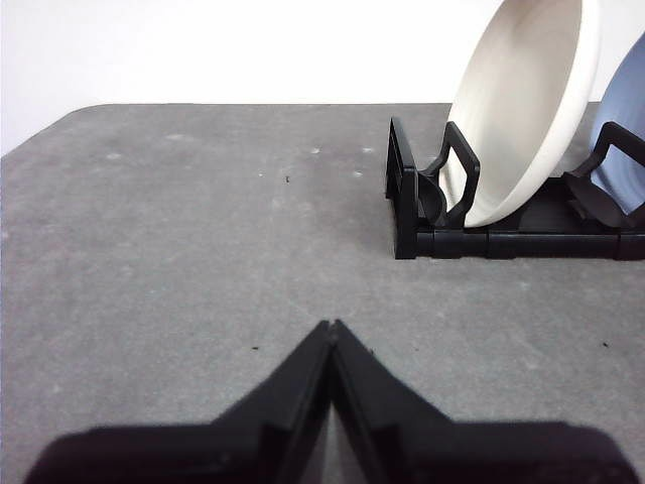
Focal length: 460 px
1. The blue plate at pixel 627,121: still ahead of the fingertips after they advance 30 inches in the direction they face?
No.
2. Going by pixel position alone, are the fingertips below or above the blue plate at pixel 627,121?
The fingertips appear below the blue plate at pixel 627,121 in the photo.
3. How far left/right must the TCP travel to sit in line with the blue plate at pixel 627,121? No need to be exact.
11 inches to the right.
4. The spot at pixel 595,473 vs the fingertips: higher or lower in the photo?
The spot at pixel 595,473 is lower in the photo.
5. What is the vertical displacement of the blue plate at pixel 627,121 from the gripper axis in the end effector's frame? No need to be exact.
1 inch up.
